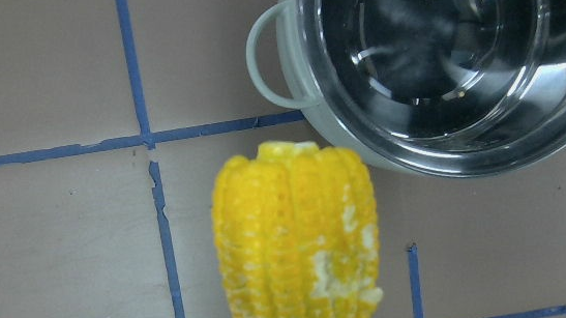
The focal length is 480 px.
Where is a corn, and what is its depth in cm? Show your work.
Pixel: (296, 229)
Edge pixels: (227, 297), (375, 287)
Size in the image = sqrt((375 - 227)**2 + (297 - 287)**2) = 148 px
Real size ~ 4.5 cm
Distance from the camera = focal length * real size / size in the image = 480 * 4.5 / 148 = 14.6 cm
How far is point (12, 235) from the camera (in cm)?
46.0
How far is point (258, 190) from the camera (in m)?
0.136
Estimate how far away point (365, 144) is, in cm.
32.4
